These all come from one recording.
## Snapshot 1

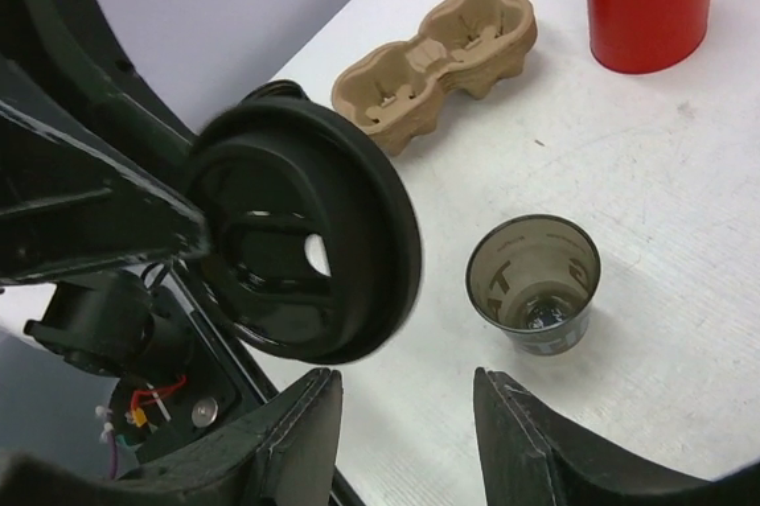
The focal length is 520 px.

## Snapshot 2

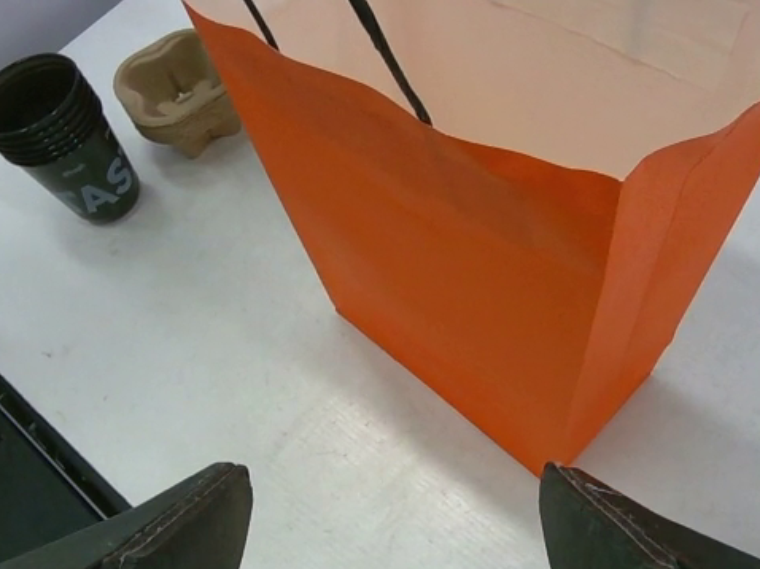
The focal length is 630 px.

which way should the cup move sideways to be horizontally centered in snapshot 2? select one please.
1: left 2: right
2
